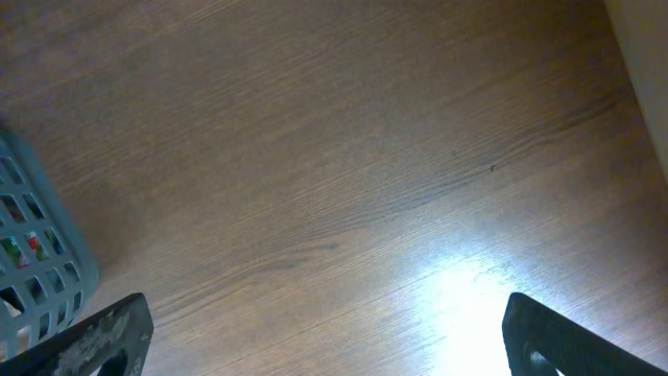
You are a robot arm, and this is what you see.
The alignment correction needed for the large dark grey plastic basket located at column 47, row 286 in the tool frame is 234 mm left and 117 mm down.
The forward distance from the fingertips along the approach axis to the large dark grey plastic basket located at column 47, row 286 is 143 mm.
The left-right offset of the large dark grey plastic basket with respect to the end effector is 234 mm left.
